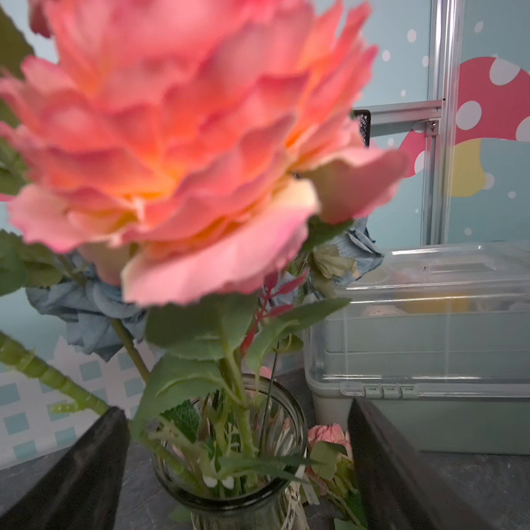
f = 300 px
How far is the vase at pixel 235,507 from the fingertips, broken down into sideways, up-down and forward-back? Measure in centimeters. -> Left 0.1 cm; down 9.0 cm; forward 2.0 cm.
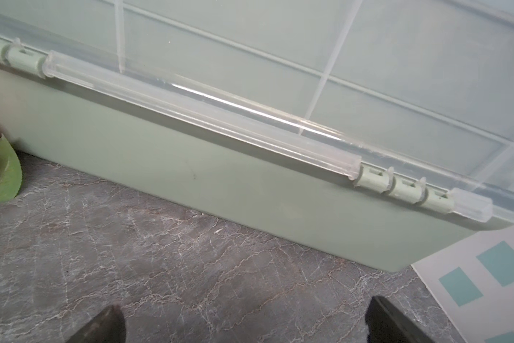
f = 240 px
How far is the plastic box at pixel 161,171 from the fingertips, broken down into sideways, up-down and forward-back? Measure in centimeters. -> Left 6.4 cm; up 1.1 cm; forward 11.3 cm.
